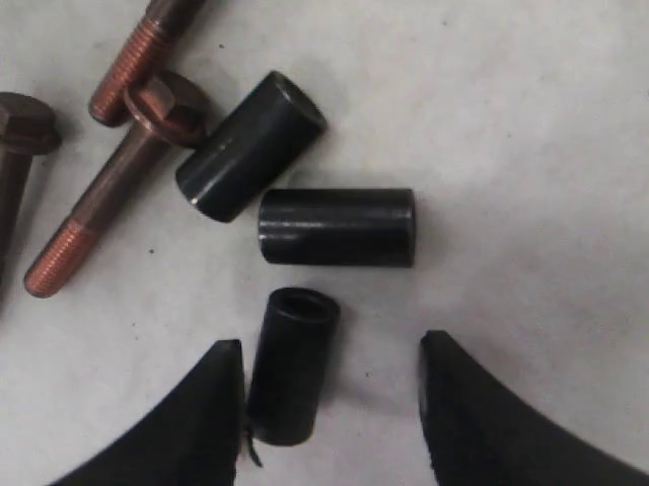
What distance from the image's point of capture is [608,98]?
0.104 metres

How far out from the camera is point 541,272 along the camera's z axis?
114mm

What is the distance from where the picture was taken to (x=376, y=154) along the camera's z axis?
4.56 inches

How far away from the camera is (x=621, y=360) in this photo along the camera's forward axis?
115mm

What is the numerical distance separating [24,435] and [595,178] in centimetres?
17.5

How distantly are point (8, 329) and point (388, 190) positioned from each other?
11.9cm

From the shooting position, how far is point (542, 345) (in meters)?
0.117

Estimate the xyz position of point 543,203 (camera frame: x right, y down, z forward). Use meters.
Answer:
(0.047, -0.004, 0.111)

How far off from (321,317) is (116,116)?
71 mm

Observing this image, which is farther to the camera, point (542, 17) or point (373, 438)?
point (373, 438)

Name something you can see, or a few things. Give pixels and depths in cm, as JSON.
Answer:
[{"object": "bolt", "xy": [112, 196], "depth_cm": 12.4}]

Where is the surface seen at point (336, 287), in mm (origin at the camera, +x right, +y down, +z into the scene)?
(2, 16, 124)

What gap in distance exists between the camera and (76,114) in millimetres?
128

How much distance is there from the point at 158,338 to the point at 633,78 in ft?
0.427

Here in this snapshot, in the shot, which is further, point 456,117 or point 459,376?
point 456,117

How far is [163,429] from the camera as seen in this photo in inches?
3.14

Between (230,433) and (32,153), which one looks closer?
(230,433)

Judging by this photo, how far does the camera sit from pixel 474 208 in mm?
114
